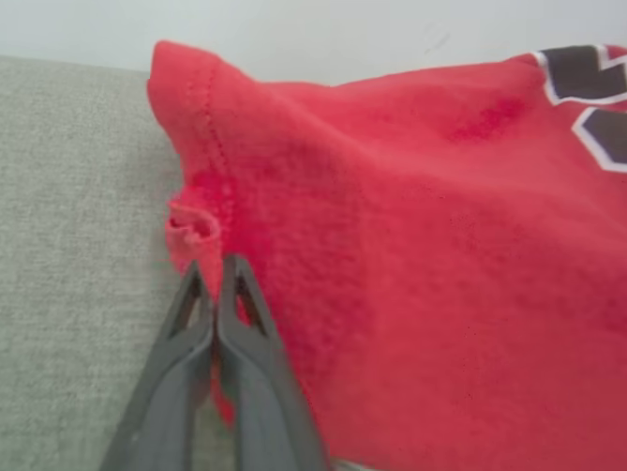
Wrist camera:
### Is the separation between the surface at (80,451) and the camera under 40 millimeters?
no

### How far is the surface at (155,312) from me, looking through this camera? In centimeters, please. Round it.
about 10 centimeters

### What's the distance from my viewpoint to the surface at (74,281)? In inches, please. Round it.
about 4 inches

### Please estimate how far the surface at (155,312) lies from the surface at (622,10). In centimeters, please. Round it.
about 53 centimeters

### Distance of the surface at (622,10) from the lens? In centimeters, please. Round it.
about 47 centimeters

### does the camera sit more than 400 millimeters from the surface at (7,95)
no

